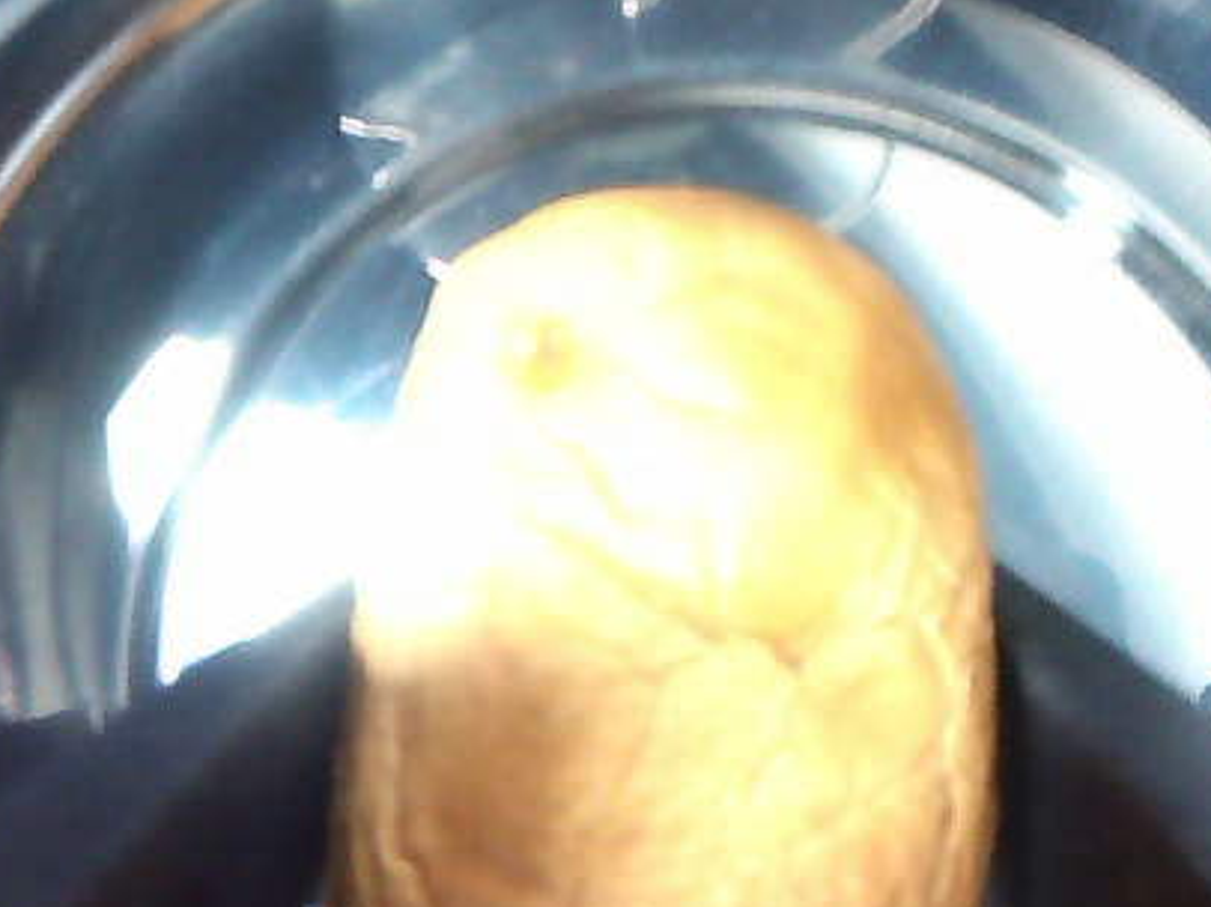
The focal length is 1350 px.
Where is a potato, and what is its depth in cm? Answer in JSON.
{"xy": [675, 714], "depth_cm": 8.5}
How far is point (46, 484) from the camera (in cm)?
15.4
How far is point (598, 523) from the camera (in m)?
0.09
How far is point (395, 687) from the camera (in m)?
0.09
